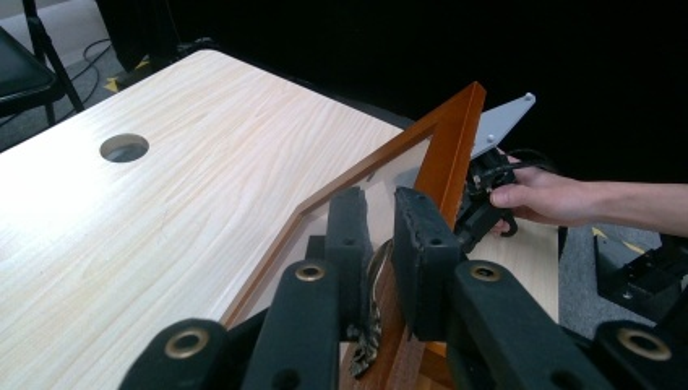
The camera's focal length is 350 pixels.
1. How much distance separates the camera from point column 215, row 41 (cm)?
127.4 centimeters.
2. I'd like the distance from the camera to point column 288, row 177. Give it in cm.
42.8 centimeters.
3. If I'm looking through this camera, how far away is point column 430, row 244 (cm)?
7.6 centimeters.
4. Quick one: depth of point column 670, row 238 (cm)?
36.1 centimeters.
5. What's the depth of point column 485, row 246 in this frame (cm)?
42.2 centimeters.
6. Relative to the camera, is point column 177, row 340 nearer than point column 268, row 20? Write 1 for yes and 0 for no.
1
